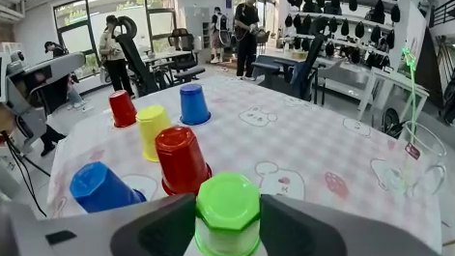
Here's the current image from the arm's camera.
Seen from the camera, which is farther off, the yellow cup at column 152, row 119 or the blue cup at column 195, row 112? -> The blue cup.
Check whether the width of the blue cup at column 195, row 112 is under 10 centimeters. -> Yes.
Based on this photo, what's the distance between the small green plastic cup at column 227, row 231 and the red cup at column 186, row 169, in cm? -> ~9.5 centimeters.
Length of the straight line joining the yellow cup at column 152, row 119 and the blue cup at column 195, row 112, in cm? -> ~11.5 centimeters.
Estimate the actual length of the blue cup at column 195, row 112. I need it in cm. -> ~8.4 centimeters.
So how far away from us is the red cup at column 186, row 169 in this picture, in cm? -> ~16.0 centimeters.
